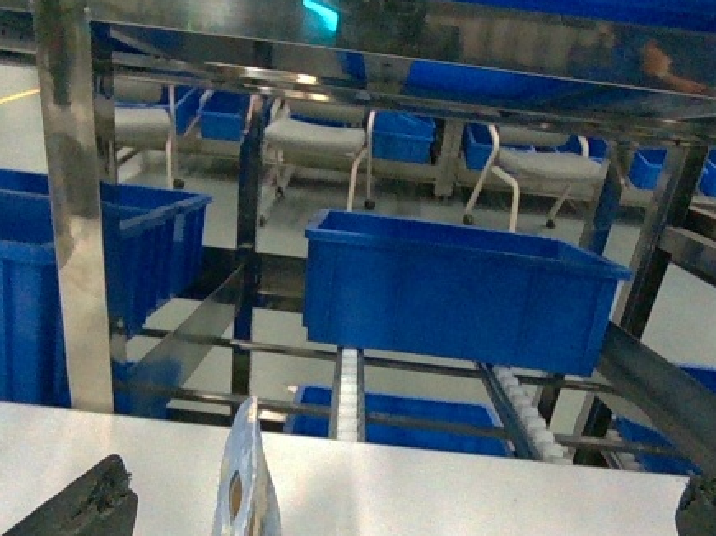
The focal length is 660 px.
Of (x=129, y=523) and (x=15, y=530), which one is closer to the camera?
(x=15, y=530)

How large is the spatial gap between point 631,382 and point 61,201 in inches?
32.68

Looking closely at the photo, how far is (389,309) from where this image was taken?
0.978 m

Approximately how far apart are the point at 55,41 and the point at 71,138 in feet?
0.208

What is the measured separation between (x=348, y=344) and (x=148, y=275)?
1.003 feet

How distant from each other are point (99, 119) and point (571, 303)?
2.372ft

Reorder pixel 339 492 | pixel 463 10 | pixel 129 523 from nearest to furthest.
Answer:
pixel 129 523 < pixel 463 10 < pixel 339 492

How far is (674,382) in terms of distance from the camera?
0.898 meters

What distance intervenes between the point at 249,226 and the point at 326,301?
321mm

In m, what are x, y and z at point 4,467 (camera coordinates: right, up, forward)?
(-0.268, -0.152, 0.486)

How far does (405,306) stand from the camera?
97.7 centimetres

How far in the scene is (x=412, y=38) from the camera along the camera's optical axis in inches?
16.97

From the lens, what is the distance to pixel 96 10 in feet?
1.442

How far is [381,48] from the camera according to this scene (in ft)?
1.426

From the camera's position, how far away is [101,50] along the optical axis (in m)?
0.467

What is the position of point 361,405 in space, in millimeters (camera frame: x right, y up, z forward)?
(5, -169, 798)

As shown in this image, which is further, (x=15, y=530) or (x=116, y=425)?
(x=116, y=425)

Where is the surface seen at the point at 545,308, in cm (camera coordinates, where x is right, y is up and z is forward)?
(27.7, -6.1, 97.8)

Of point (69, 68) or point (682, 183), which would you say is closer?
point (69, 68)

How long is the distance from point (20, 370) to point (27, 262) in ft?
0.367

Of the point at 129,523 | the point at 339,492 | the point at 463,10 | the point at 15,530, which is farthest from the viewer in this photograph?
the point at 339,492

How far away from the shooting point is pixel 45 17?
442 millimetres

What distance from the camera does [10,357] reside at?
0.616 meters
